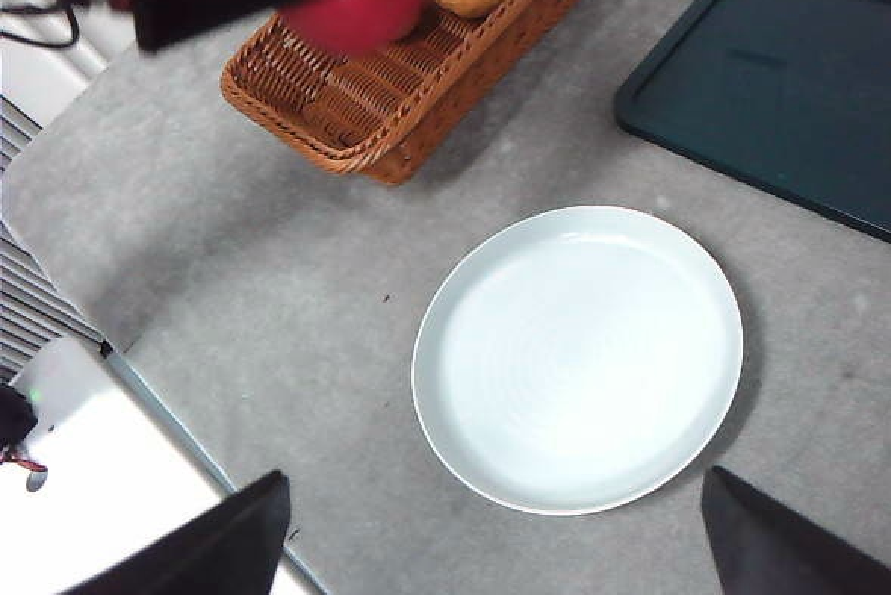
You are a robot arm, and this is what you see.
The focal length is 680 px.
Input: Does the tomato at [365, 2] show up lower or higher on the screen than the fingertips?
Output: higher
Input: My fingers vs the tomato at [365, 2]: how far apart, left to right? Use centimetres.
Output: left by 5.2 cm
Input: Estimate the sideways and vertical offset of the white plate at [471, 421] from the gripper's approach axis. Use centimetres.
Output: left by 1.5 cm, down by 12.1 cm
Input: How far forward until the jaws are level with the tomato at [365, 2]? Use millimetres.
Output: ~194 mm
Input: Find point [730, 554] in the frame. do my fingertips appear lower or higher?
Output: higher
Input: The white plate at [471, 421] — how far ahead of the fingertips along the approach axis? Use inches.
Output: ~9.5 in
